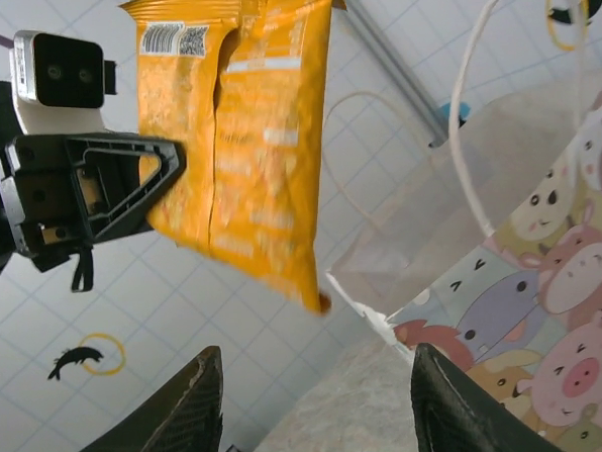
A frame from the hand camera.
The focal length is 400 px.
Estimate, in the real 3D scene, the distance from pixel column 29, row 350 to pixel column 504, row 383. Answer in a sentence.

They're about 699 millimeters apart.

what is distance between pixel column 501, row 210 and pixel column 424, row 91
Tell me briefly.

Roughly 509 millimeters.

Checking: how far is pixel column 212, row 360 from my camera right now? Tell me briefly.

Looks like 93 millimeters.

